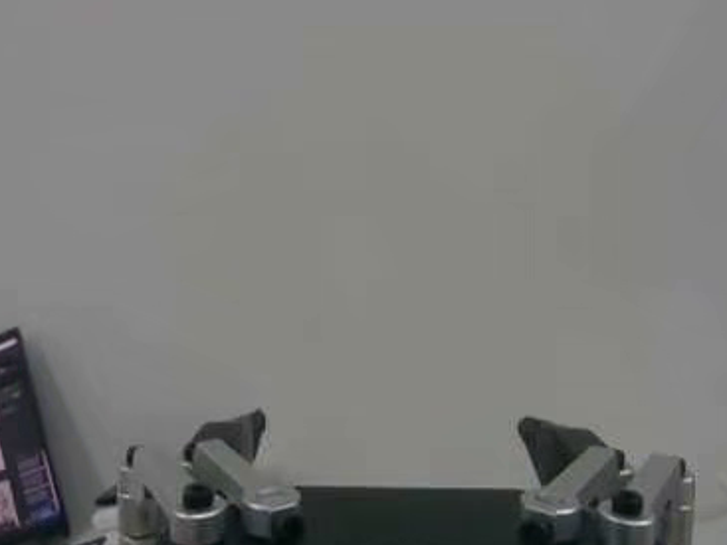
pixel <306, 423> range from camera: 72.6 cm.
pixel <688, 215> distance from lens: 61.6 cm.
pixel <246, 286> → pixel <676, 320> length: 44.6 cm.
